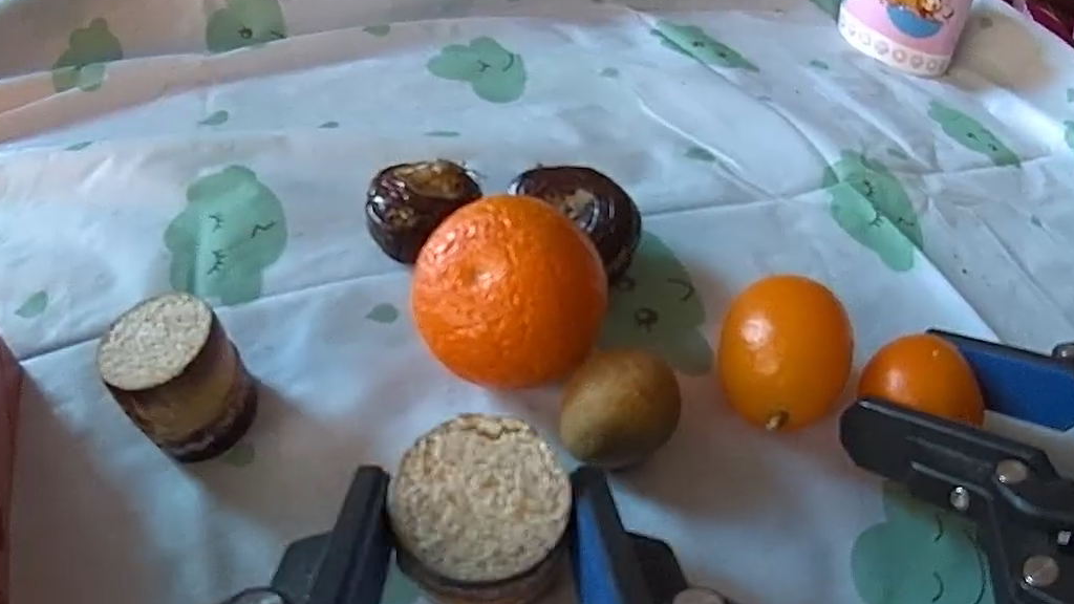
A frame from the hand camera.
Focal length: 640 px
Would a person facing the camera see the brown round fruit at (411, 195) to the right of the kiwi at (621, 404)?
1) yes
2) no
1
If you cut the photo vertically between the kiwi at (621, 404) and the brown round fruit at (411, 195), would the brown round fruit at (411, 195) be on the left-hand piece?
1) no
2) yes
2
